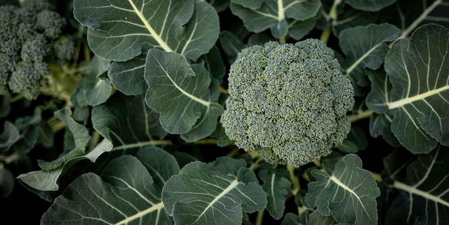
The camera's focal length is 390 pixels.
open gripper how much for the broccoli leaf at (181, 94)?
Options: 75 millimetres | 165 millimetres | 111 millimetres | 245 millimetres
75 millimetres
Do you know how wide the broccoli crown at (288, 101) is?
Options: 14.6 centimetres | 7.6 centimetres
14.6 centimetres
